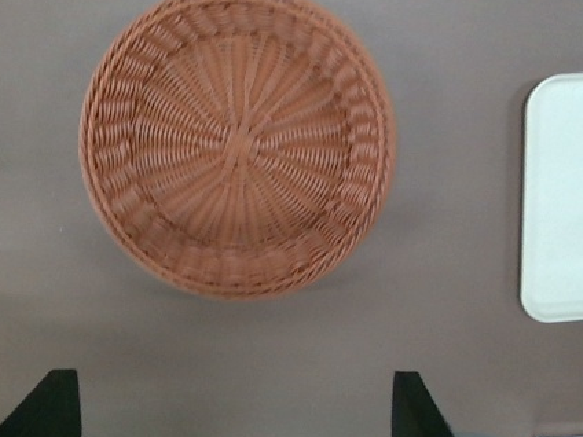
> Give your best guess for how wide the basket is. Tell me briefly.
I'd put it at 287 millimeters.
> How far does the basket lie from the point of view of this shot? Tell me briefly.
I'd say 532 millimeters.
